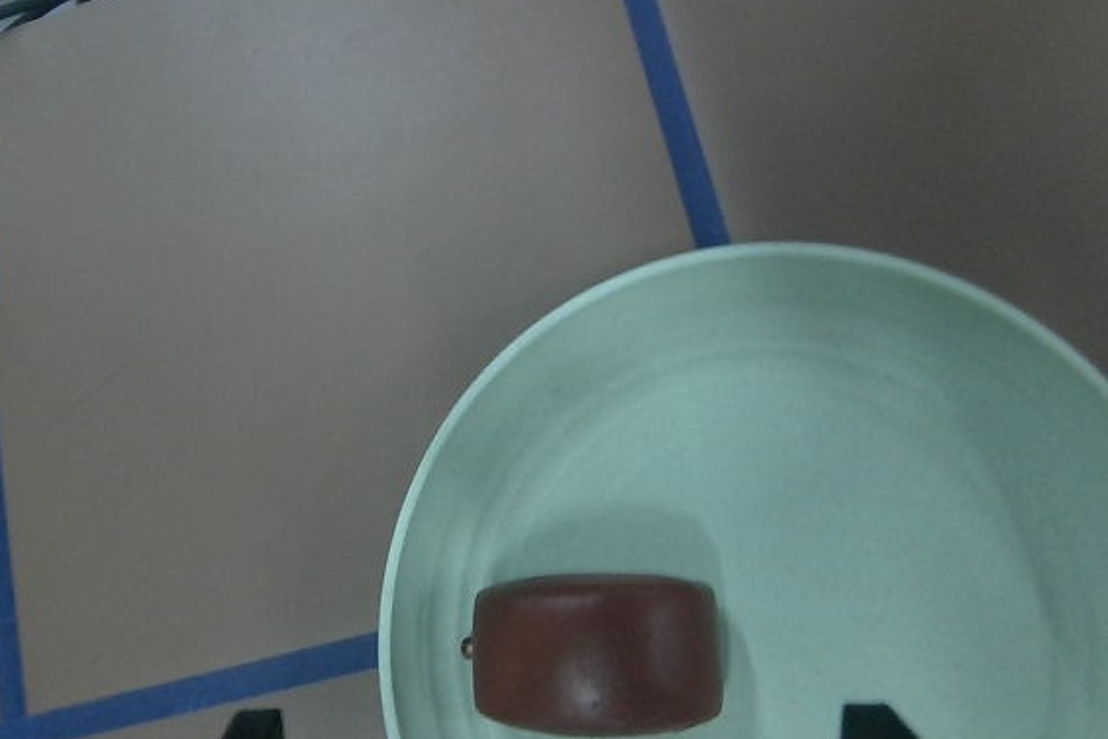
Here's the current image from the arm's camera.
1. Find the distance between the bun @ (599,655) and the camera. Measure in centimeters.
around 21.2 cm
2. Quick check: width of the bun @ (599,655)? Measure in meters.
around 0.037 m
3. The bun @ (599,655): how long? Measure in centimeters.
around 6.3 cm
